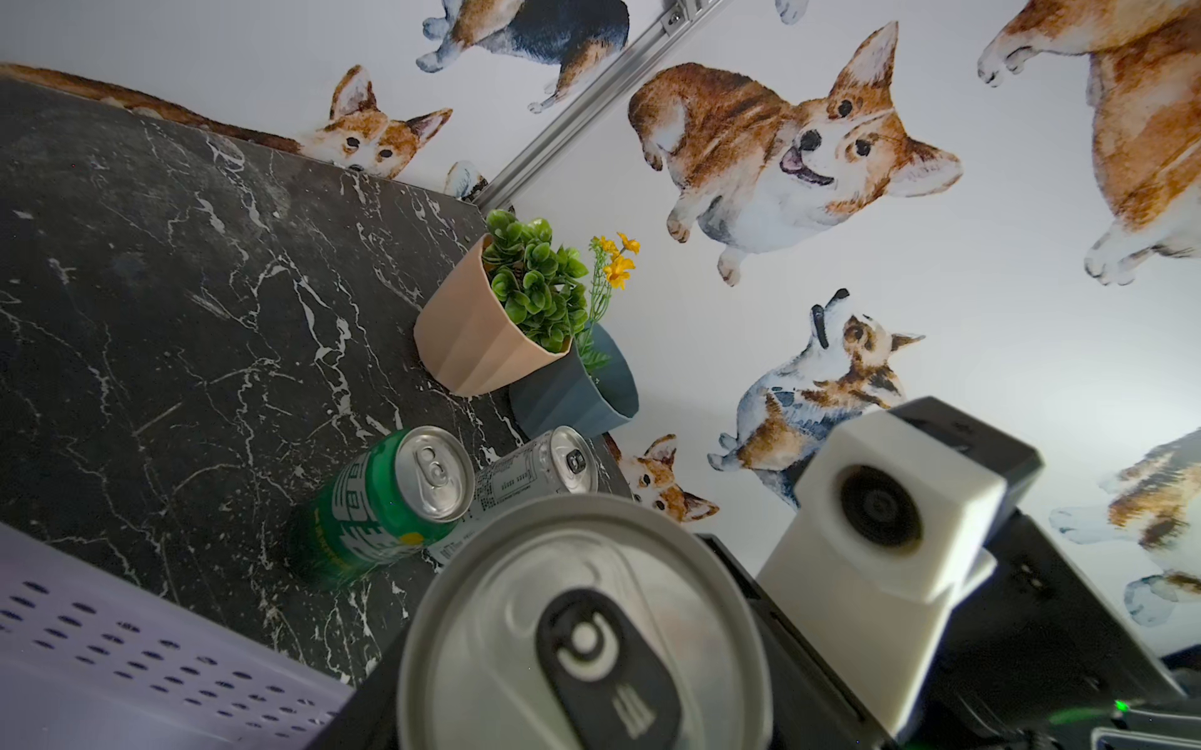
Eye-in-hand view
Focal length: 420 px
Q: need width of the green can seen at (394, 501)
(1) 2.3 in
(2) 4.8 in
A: 1
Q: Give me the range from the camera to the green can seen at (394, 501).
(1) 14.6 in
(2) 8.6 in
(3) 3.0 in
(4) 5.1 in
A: 2
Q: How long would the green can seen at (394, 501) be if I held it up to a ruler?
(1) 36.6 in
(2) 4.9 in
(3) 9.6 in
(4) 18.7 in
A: 2
